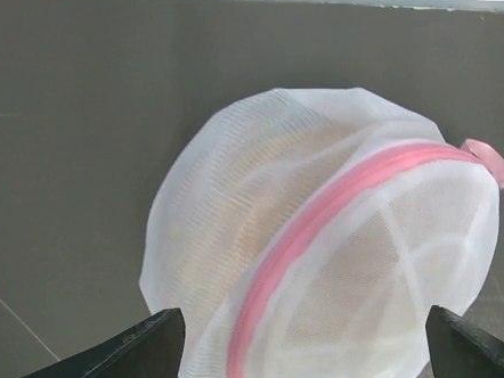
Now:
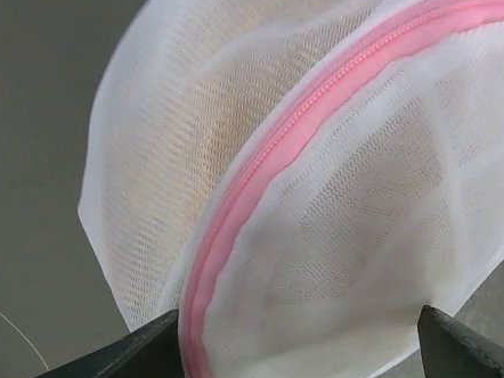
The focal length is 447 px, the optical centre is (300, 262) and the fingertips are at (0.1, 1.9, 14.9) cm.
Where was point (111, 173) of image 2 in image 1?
[168, 257]
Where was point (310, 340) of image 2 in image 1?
[315, 376]
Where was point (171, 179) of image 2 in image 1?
[213, 261]
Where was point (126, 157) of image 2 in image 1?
[180, 246]
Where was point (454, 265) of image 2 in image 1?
[414, 318]
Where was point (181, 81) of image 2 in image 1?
[220, 194]
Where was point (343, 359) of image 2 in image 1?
out of view
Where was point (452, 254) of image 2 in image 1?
[411, 310]
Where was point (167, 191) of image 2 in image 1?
[209, 269]
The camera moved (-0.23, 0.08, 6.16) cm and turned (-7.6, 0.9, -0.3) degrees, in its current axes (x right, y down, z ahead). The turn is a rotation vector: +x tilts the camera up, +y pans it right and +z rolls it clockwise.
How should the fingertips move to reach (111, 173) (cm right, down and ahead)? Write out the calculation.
In image 1: (168, 257)
Lens distortion: small
Without the rotation = (168, 257) rotated by (7.6, -0.9, 0.3) degrees = (159, 196)
Disparity in x = 159 − 111 = 48 px
Pixels from centre = 159 − 300 = -141 px
Depth = (focal length × move right − pixels from centre × move ahead) / disparity = (447 × (-0.23) − (-141) × 6.16) / 48 = (-102.81 − (-868.56)) / 48 = 765.75 / 48 = 16.0 cm
Right of the camera = (x − centre x) × depth / focal length = (111 − 300) × 16.0 / 447 = -6.8 cm
Down from the camera = (y − centre y) × depth / focal length = (173 − 262) × 16.0 / 447 = -3.2 cm
Offset = (right, down, depth) − fingertips = (-6.8, -3.2, 16.0) − (0.1, 1.9, 14.9) = (-6.9, -5.1, 1.1) cm
If I closed now, would that point be between the fingertips? no
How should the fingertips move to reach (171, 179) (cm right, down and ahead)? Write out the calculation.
In image 1: (213, 261)
Lens distortion: small
Without the rotation = (213, 261) rotated by (7.6, -0.9, 0.3) degrees = (205, 201)
Disparity in x = 205 − 171 = 34 px
Pixels from centre = 205 − 300 = -95 px
Depth = (focal length × move right − pixels from centre × move ahead) / disparity = (447 × (-0.23) − (-95) × 6.16) / 34 = (-102.81 − (-585.2)) / 34 = 482.39 / 34 = 14.2 cm
Right of the camera = (x − centre x) × depth / focal length = (171 − 300) × 14.2 / 447 = -4.1 cm
Down from the camera = (y − centre y) × depth / focal length = (179 − 262) × 14.2 / 447 = -2.6 cm
Offset = (right, down, depth) − fingertips = (-4.1, -2.6, 14.2) − (0.1, 1.9, 14.9) = (-4.2, -4.5, -0.7) cm
If I closed now, would that point be between the fingertips? no
